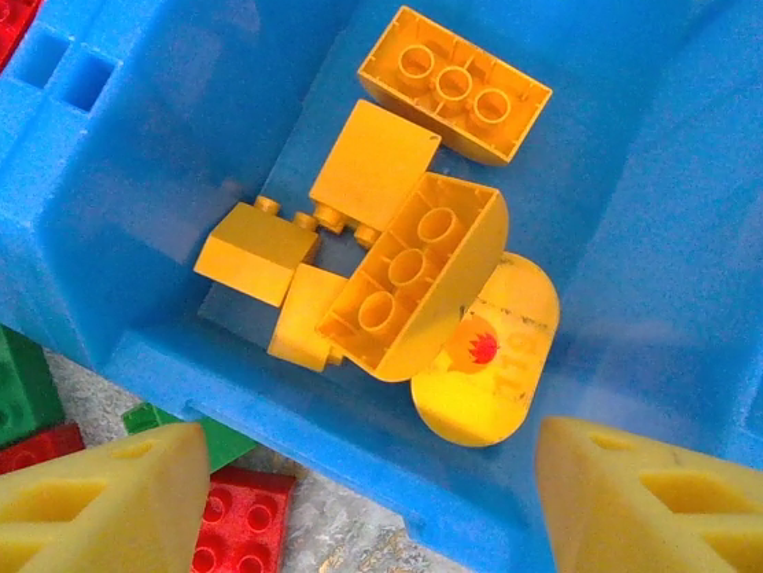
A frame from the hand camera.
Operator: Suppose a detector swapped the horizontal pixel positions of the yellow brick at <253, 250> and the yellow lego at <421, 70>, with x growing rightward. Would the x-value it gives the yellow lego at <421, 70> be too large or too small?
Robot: too small
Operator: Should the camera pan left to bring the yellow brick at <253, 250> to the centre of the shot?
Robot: yes
